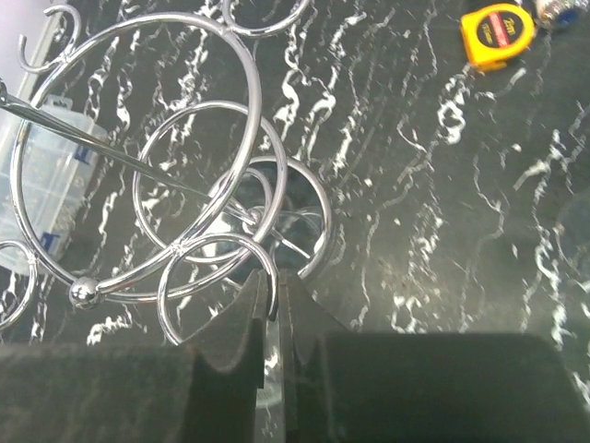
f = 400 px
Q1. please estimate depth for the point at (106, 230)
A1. approximately 47.3 centimeters

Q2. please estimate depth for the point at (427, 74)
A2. approximately 41.0 centimeters

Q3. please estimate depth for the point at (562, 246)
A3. approximately 34.6 centimeters

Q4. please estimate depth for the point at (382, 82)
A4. approximately 42.1 centimeters

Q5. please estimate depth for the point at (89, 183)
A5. approximately 49.5 centimeters

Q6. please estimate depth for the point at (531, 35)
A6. approximately 37.2 centimeters

